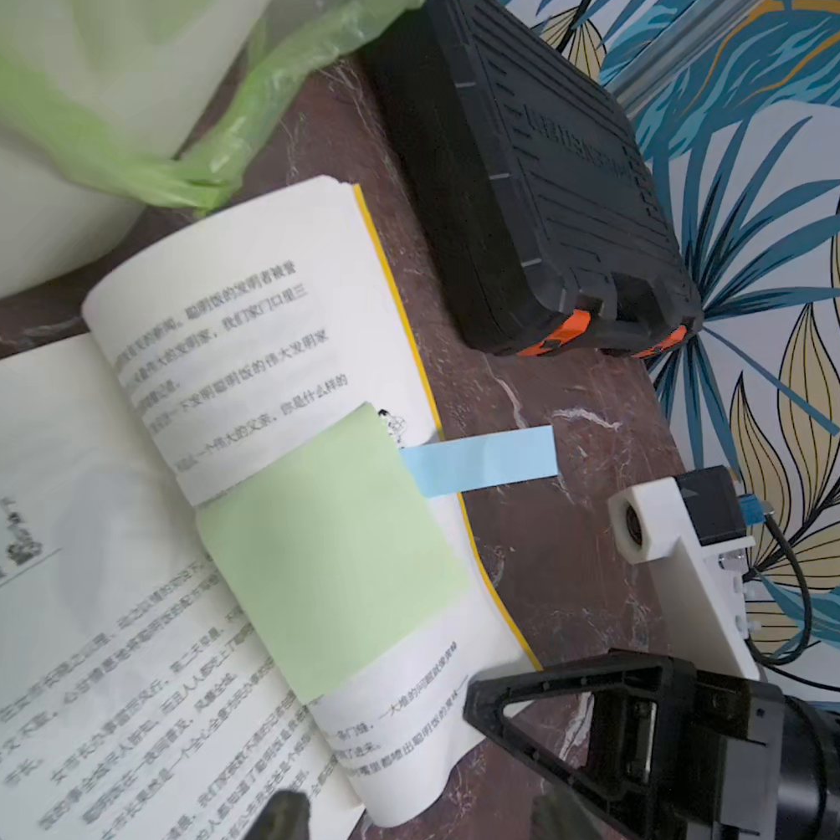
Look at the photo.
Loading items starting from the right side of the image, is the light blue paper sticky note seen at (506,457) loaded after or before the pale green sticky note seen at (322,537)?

Before

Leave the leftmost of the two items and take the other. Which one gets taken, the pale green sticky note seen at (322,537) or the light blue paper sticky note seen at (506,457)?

The light blue paper sticky note

